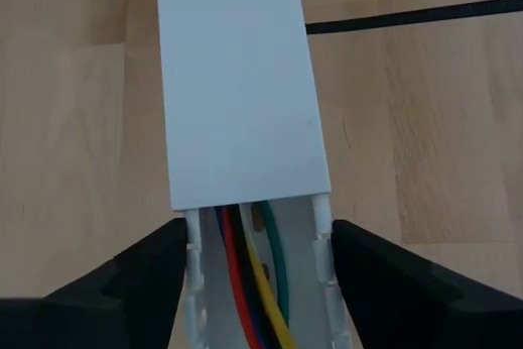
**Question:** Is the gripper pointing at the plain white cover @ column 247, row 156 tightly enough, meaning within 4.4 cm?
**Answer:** Yes.

